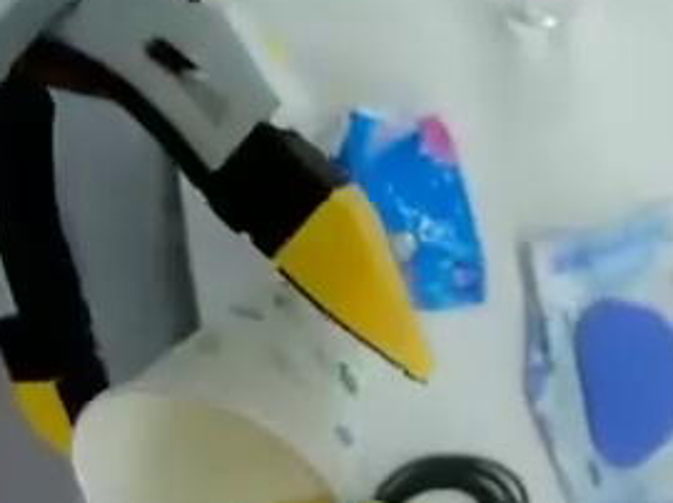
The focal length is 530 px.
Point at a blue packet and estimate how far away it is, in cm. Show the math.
Pixel: (397, 158)
Opposite edges: (374, 112), (478, 303)
Span in pixels = √((478 − 374)² + (303 − 112)²) = 217 px
True span ≈ 13.8 cm
Distance = focal length × true span ÷ span in pixels = 530 × 13.8 ÷ 217 = 33.7 cm
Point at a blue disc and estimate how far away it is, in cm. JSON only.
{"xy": [631, 354], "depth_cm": 29.7}
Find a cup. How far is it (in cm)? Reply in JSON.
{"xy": [238, 424], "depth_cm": 10.5}
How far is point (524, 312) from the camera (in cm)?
32.9
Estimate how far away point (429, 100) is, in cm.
35.8
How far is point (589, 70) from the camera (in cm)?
33.1
